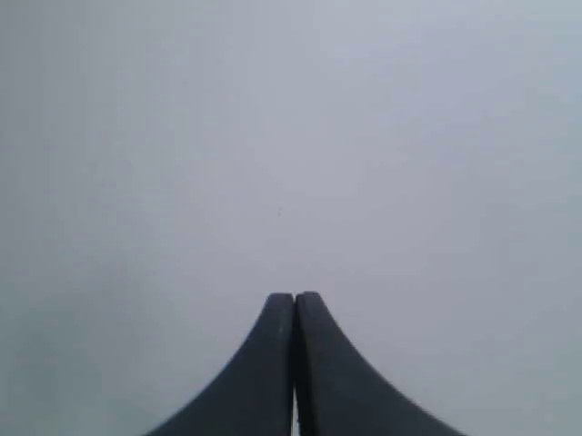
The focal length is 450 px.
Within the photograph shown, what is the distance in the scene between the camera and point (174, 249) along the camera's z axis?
396 mm

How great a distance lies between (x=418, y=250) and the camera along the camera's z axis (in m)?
0.396

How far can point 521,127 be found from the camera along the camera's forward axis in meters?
0.402

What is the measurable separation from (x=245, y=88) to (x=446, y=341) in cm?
28.5

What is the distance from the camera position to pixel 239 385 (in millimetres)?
74

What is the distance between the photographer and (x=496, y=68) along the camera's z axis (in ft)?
1.332

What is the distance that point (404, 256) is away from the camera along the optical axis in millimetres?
395

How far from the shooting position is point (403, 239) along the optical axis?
396mm

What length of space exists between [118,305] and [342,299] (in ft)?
0.641

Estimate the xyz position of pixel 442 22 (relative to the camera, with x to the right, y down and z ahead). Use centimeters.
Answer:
(13.9, -16.3, 41.1)

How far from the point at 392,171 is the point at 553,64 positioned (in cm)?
17.3

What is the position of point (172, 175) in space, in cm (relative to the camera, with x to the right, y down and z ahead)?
(-10.5, -2.3, 40.3)

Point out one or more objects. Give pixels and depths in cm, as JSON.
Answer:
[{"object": "wall", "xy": [273, 136], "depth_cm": 40.4}]

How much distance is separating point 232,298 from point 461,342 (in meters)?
0.202

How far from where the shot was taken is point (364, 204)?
15.68 inches
